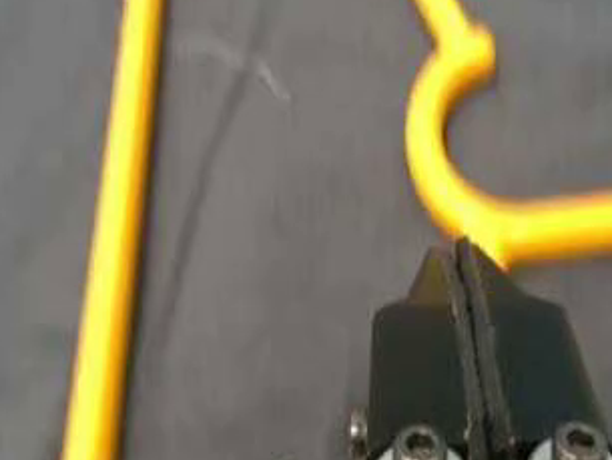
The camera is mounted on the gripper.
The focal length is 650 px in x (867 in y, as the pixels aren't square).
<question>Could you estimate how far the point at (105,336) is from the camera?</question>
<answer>It's roughly 19.6 cm from the lens.</answer>
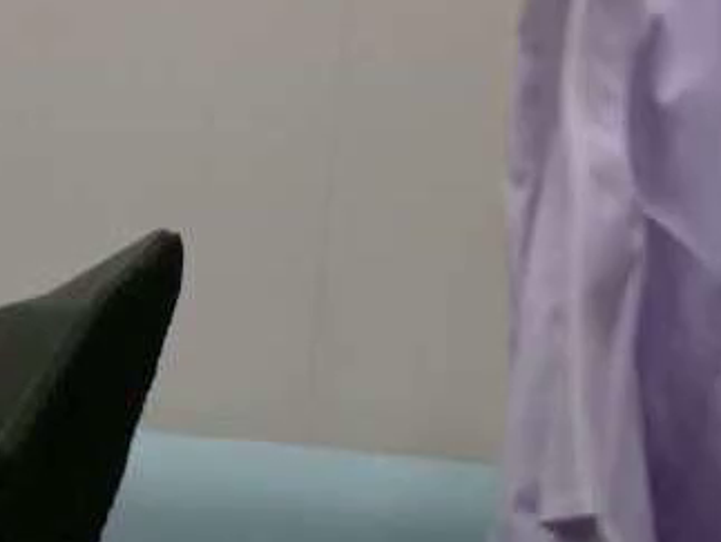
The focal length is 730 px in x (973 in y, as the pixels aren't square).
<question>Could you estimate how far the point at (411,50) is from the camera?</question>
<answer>It's roughly 82.4 cm from the lens.</answer>
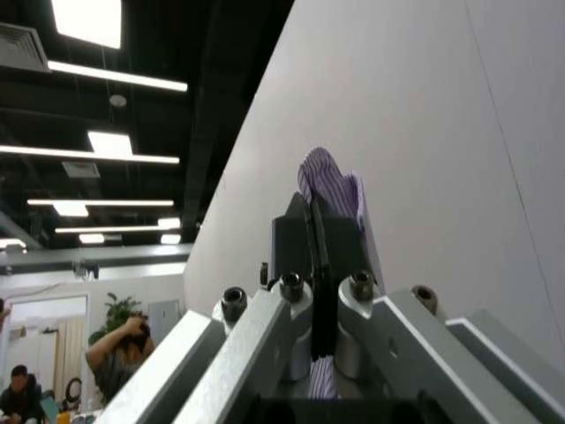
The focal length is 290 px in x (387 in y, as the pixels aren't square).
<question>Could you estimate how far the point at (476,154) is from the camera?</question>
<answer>It's roughly 57.8 cm from the lens.</answer>
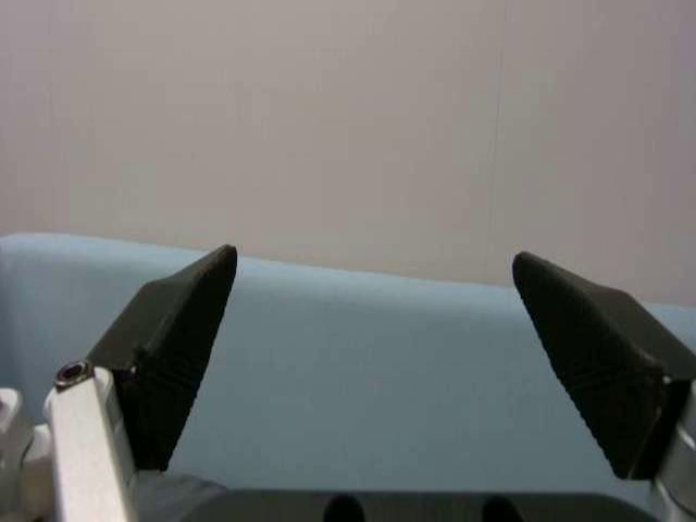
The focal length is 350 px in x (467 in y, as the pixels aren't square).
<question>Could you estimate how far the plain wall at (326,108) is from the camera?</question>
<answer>It's roughly 44.1 cm from the lens.</answer>
